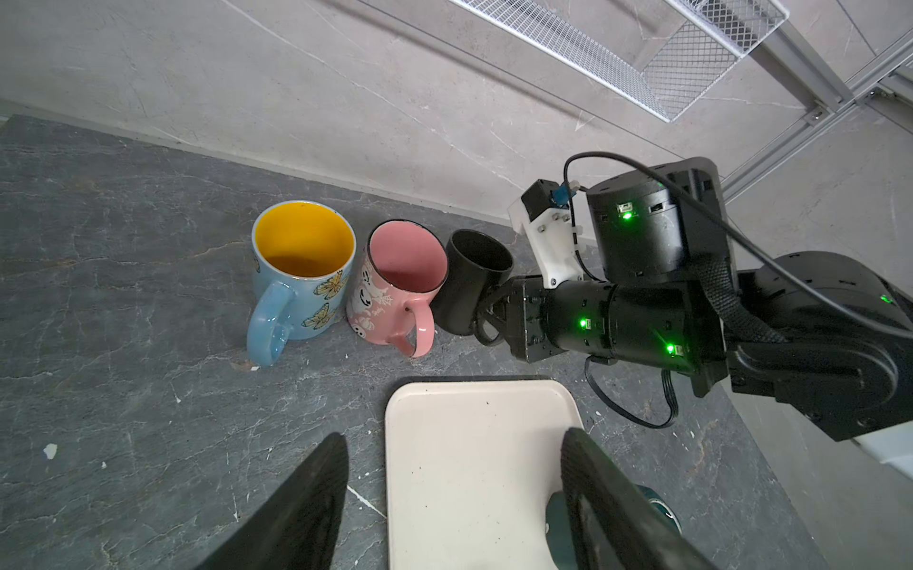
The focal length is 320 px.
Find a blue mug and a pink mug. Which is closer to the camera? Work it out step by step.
Blue mug: pixel (302, 238), depth ≈ 32.5 cm
Pink mug: pixel (394, 252), depth ≈ 35.8 cm
Comparison: 32.5 < 35.8
Answer: blue mug
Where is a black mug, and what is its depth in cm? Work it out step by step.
Pixel: (471, 274)
Edge pixels: (443, 329), (489, 236)
Size in the image = √((489 - 443)² + (329 - 236)²) = 104 px
Actual size ≈ 12.3 cm
Distance from the camera = focal length · actual size / size in the image = 320 · 12.3 / 104 = 37.8 cm
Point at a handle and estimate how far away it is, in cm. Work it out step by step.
Pixel: (267, 333)
Edge pixels: (258, 365), (283, 283)
Size in the image = √((283 - 258)² + (365 - 283)²) = 86 px
Actual size ≈ 7.0 cm
Distance from the camera = focal length · actual size / size in the image = 320 · 7.0 / 86 = 26.0 cm
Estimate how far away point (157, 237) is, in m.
0.340
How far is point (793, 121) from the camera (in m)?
0.619
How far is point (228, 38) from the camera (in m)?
0.361
